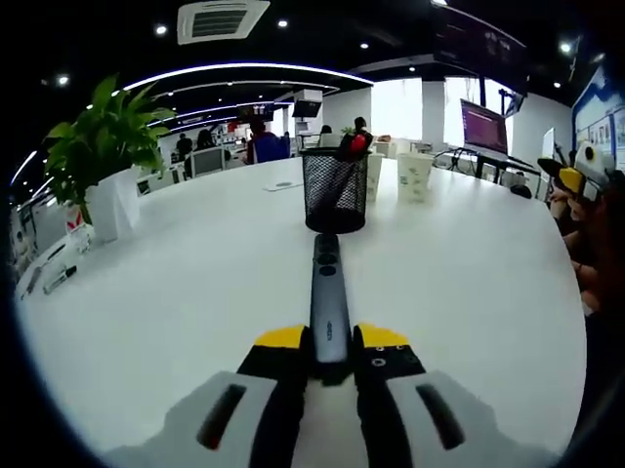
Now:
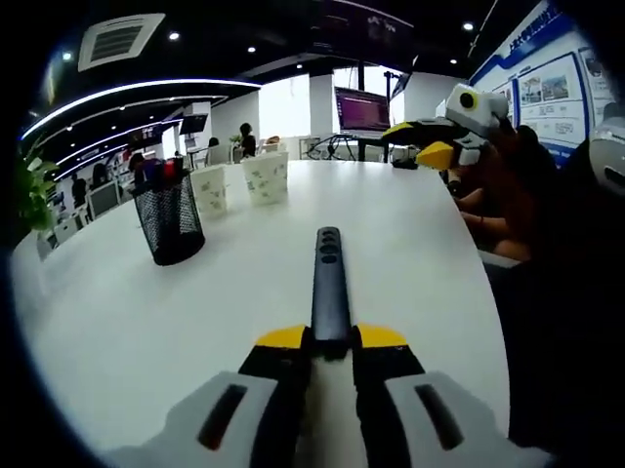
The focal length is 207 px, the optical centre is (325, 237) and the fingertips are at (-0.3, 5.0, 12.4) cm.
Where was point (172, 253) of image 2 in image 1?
[326, 223]
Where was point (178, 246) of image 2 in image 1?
[333, 218]
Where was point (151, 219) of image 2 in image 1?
[318, 185]
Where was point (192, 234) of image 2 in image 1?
[354, 210]
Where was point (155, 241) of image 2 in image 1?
[313, 206]
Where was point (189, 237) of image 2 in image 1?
[347, 213]
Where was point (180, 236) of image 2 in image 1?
[335, 209]
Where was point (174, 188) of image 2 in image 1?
[354, 163]
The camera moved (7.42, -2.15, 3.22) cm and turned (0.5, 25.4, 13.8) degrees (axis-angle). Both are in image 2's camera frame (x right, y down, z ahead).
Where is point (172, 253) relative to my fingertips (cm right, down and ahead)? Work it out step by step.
Same point in image 1: (326, 223)
Lens distortion: too large to triangulate
Depth by eye ≈ 18.7 cm
Right of the camera ≈ -17.4 cm
Down from the camera ≈ 1.8 cm
Offset = (right, down, depth) - fingertips = (-17.4, 1.8, 18.7) - (-0.3, 5.0, 12.4) = (-17.1, -3.2, 6.3) cm
Would the fingertips close on that exact spot? no
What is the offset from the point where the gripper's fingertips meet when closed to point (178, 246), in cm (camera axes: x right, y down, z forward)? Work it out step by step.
Same point in image 1: (333, 218)
Lens distortion: too large to triangulate
Depth by eye ≈ 19.0 cm
Right of the camera ≈ -16.6 cm
Down from the camera ≈ 0.9 cm
Offset = (right, down, depth) - fingertips = (-16.6, 0.9, 19.0) - (-0.3, 5.0, 12.4) = (-16.3, -4.1, 6.6) cm
Would the fingertips close on that exact spot? no
